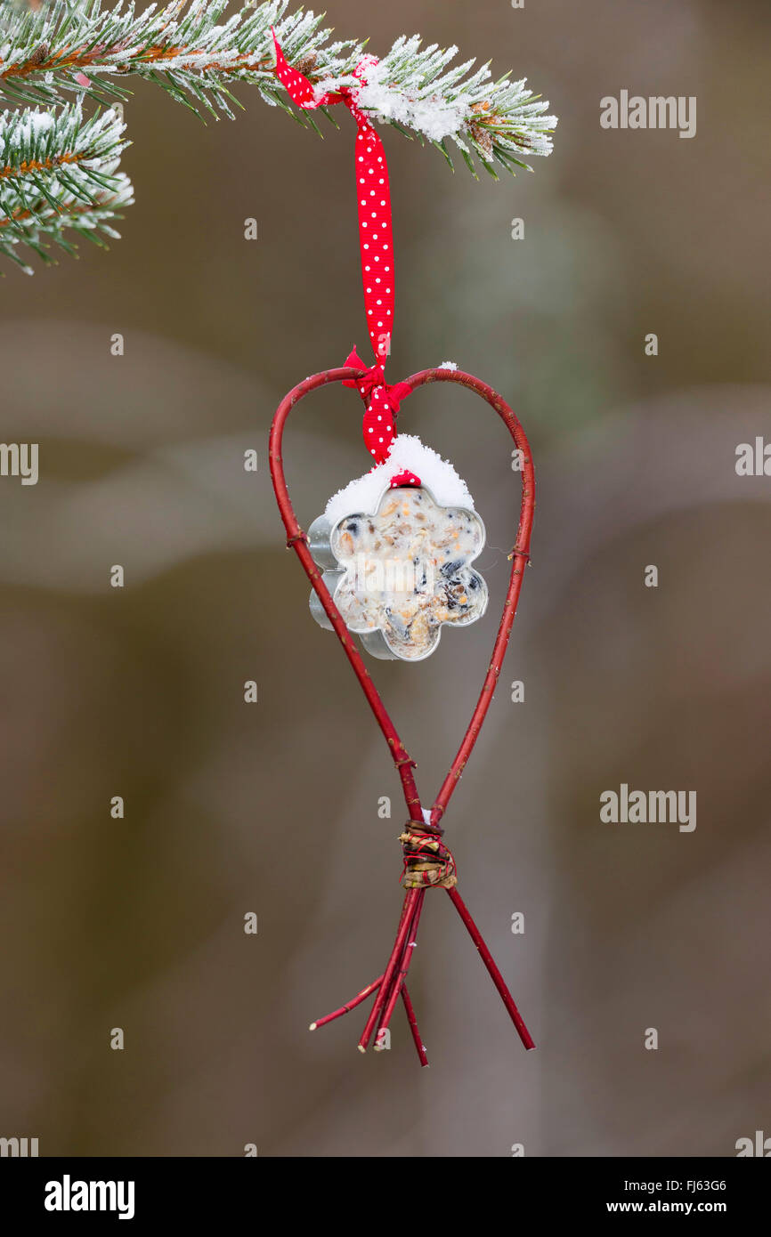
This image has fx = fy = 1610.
Q: Tell me the actual length of the hanging ornament @ <396, 563>. I need it in mm. Tell me briefly.
A: About 456mm.
Q: What does the hanging ornament @ <396, 563> measure across, in mm? Tell me briefly.
A: I'd put it at 99mm.
Q: Give me the width of the flower shaped cookie cutter @ <401, 571>, please. I need it in mm. Tell me briefly.
A: About 74mm across.
Q: what depth is the hanging ornament @ <396, 563> at
I need it in mm. Tell me briefly.
A: The depth is 735mm.
Q: I'd like to know the distance between the red polka dot ribbon @ <370, 259> and the hanging ornament @ <396, 563>. I need it in mm. Tell me briefly.
A: Just about 140mm.
Q: Can you estimate how far the red twig @ <379, 709> is from the flower shaped cookie cutter @ <401, 571>, in mm? Tell me briefly.
A: Just about 64mm.
